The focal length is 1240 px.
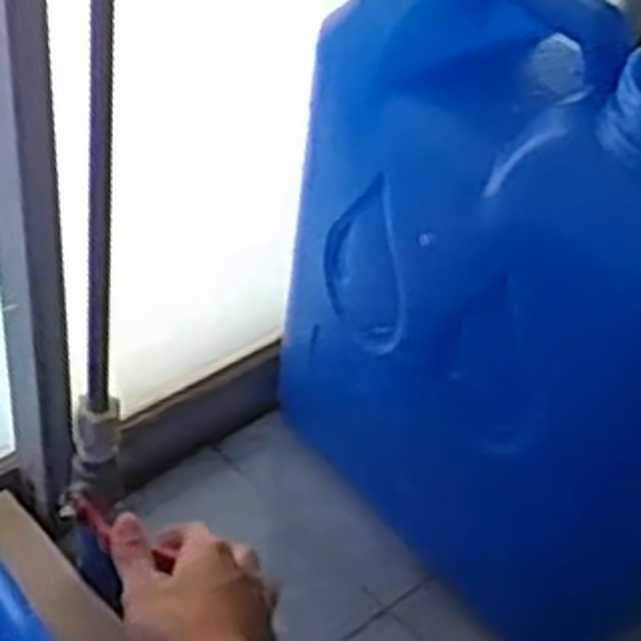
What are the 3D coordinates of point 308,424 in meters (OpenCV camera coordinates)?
(-0.010, 0.085, 1.002)

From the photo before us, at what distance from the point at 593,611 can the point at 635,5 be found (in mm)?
603

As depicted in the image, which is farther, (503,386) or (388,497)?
(388,497)

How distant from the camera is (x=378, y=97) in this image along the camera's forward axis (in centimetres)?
76.7

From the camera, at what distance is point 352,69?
783 millimetres

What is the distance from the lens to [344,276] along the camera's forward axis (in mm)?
865

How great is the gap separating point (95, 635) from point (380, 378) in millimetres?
260

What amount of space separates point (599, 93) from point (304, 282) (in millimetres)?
299

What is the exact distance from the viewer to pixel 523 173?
0.702 meters

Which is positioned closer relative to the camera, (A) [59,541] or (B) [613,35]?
(B) [613,35]

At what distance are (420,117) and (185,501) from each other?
0.420 m

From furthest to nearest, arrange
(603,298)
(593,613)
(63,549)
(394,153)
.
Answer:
(593,613) → (63,549) → (394,153) → (603,298)

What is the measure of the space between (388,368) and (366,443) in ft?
0.300

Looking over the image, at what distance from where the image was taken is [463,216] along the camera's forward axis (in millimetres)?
731

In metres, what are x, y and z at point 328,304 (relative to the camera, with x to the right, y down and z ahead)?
(0.006, -0.012, 0.897)

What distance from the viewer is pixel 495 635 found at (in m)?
0.896

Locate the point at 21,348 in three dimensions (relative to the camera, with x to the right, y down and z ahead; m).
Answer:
(-0.196, 0.018, 0.811)

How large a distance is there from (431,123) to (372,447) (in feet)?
0.904

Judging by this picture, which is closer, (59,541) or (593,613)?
(59,541)

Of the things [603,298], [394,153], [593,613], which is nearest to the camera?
[603,298]

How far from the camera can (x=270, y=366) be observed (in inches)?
40.66

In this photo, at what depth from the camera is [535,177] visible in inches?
27.39

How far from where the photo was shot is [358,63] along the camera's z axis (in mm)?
777
